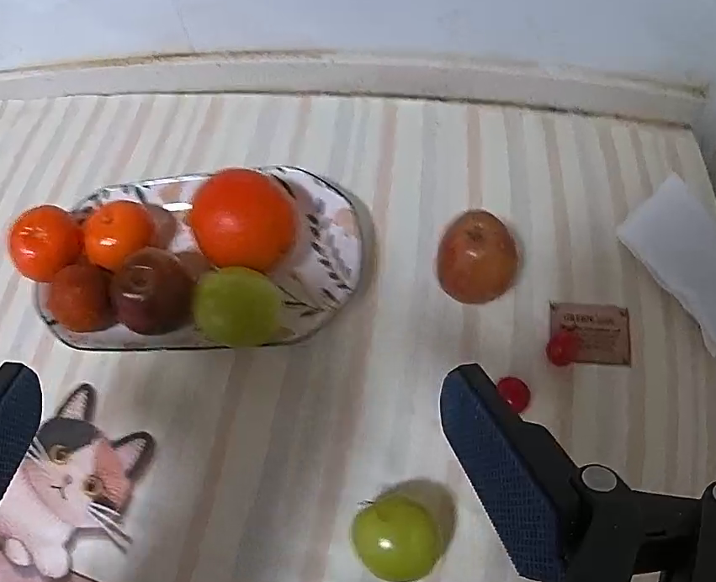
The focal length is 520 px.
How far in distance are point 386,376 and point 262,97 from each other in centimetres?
31.1

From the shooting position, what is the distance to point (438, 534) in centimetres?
29.9

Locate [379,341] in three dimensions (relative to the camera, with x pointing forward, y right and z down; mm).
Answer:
(389, 17, 38)

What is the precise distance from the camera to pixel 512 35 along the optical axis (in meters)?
0.424

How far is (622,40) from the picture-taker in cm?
40.6

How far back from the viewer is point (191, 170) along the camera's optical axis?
1.522 ft

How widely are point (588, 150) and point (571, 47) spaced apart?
0.324 ft

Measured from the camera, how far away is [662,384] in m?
0.364

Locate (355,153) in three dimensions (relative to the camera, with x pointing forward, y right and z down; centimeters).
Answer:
(46.5, 0.0, -12.5)

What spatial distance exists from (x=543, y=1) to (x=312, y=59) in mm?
228

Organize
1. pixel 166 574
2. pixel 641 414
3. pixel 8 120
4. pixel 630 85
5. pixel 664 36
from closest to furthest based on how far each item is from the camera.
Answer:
pixel 166 574
pixel 641 414
pixel 664 36
pixel 630 85
pixel 8 120

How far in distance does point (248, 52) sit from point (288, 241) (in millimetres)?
229

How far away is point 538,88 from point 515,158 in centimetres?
8.0

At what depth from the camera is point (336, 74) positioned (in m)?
0.475

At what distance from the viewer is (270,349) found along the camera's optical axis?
38.8cm

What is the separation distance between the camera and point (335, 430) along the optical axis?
362 millimetres

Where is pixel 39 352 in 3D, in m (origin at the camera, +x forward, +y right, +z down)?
(0.385, -0.269, 0.061)

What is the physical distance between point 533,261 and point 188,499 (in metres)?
0.321

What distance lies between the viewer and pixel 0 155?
0.485 metres

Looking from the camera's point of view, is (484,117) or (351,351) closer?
(351,351)

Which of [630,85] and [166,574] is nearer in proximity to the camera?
[166,574]

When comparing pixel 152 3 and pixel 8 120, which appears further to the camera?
pixel 8 120

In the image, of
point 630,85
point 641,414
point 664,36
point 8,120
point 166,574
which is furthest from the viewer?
point 8,120
